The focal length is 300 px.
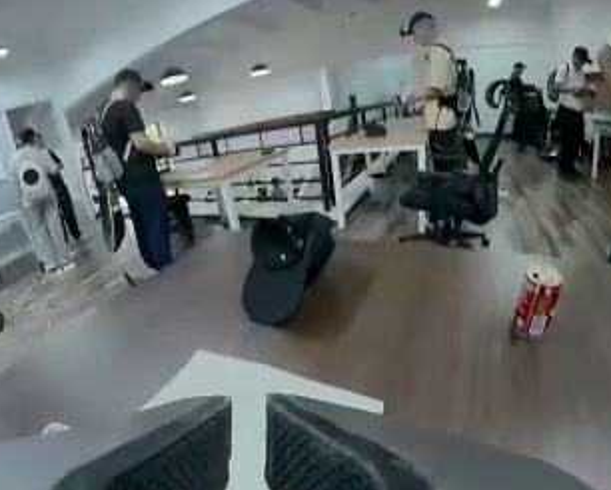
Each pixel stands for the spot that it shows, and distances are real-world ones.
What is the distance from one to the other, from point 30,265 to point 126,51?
3.095m

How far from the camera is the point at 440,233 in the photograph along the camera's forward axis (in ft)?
6.887

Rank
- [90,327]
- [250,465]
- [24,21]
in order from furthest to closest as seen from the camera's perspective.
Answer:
1. [24,21]
2. [90,327]
3. [250,465]

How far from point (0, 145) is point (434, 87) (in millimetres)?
5664

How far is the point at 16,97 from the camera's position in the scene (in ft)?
10.204

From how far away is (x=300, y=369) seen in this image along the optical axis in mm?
392

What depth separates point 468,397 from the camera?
1.046 ft

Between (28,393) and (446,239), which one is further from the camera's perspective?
(446,239)

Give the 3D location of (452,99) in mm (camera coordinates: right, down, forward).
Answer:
(1200, -1147, 2226)

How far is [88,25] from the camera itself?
2.948 m

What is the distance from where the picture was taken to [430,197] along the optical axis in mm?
1826

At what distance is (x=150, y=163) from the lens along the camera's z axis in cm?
177.2

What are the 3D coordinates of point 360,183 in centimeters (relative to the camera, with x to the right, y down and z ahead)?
(65.8, -73.0, 356.5)

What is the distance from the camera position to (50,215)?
282.7 cm

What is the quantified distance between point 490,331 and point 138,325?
59.4 cm

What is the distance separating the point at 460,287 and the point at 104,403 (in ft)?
1.955

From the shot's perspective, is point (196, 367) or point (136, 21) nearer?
point (196, 367)

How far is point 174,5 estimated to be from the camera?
2458 mm

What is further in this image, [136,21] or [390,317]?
[136,21]

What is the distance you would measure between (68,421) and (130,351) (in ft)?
0.511

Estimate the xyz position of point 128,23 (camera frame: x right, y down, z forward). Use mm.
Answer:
(-2020, -2716, 2741)

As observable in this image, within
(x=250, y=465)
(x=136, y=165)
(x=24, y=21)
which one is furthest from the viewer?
(x=24, y=21)

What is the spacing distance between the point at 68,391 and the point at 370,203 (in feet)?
10.483
